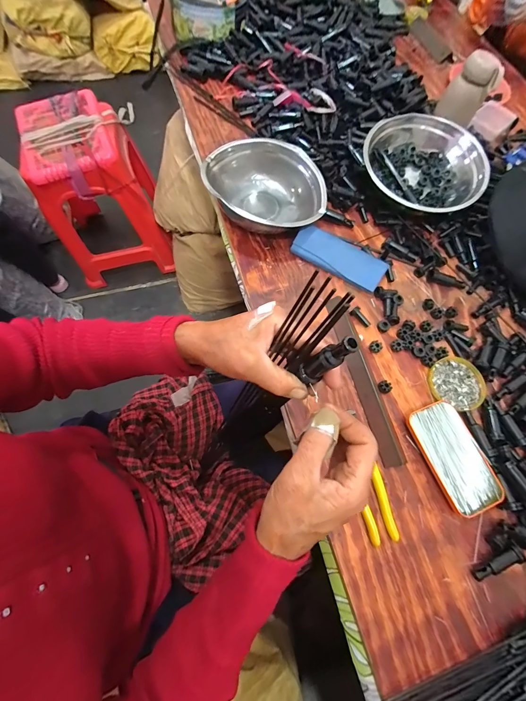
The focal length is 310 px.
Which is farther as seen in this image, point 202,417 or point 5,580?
point 202,417

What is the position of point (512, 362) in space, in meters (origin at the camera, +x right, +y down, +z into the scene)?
(0.401, 0.019, 0.502)

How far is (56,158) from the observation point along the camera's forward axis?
905mm

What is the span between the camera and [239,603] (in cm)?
24.2

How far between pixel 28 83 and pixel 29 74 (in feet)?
0.192

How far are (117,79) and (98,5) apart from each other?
28.9cm

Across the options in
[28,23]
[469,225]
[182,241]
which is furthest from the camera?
[28,23]

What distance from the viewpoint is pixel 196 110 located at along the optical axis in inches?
26.87

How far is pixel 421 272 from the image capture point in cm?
56.1

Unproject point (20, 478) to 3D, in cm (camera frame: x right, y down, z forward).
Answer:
(-17.9, 9.4, 22.9)

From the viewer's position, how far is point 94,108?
1.002m

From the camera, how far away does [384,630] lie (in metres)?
0.365

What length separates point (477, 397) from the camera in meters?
0.477

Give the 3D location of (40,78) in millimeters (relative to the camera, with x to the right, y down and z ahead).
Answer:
(-1244, -1524, 1741)

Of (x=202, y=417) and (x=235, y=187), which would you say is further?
(x=235, y=187)

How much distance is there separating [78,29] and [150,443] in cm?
228.2

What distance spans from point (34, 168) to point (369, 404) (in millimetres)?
1102

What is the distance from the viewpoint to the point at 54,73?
68.52 inches

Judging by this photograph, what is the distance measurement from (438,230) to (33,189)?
1.101m

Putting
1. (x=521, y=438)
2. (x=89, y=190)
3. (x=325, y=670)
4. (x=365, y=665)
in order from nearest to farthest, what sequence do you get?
(x=365, y=665)
(x=521, y=438)
(x=325, y=670)
(x=89, y=190)

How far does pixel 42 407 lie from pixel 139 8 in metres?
2.236

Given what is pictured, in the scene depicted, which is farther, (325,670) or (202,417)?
(325,670)

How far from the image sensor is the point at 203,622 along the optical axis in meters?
0.265
